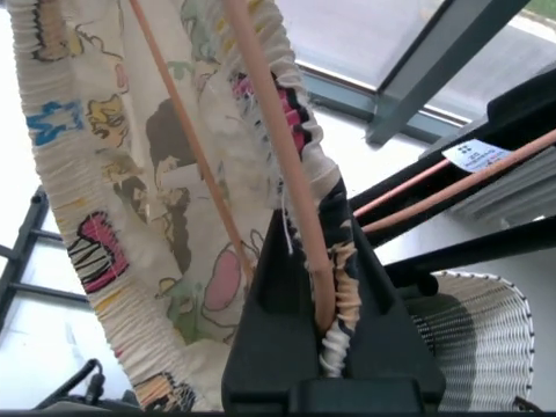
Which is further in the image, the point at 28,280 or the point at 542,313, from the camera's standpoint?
the point at 542,313

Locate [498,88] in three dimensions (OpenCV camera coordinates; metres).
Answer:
(0.681, -0.370, 1.145)

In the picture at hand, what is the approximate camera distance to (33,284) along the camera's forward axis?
1001 mm

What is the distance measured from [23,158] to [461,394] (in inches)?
51.75

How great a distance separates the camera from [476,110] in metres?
1.269

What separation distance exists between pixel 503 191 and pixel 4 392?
1489 millimetres

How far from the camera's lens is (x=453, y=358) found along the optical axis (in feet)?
3.053

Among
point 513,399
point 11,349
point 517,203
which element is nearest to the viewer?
point 513,399

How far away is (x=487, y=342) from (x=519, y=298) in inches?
5.40

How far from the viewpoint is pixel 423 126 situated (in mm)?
1365

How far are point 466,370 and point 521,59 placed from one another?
2.761 feet

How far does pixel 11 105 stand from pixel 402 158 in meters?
1.295

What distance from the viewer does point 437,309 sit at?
967 mm

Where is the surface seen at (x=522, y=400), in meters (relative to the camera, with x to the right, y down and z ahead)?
(0.464, 0.363, 0.697)

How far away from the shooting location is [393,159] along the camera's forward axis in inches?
53.77

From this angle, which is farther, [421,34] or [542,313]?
[542,313]

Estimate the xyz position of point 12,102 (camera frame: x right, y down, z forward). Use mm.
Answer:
(-802, -320, 1112)

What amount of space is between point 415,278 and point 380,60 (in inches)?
38.10

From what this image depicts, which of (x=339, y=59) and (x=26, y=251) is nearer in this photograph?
(x=26, y=251)

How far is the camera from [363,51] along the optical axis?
1.164 meters

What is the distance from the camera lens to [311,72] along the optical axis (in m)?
1.323

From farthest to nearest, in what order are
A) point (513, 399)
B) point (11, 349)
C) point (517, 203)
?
point (517, 203) > point (11, 349) > point (513, 399)

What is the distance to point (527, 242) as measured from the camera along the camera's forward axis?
277 millimetres
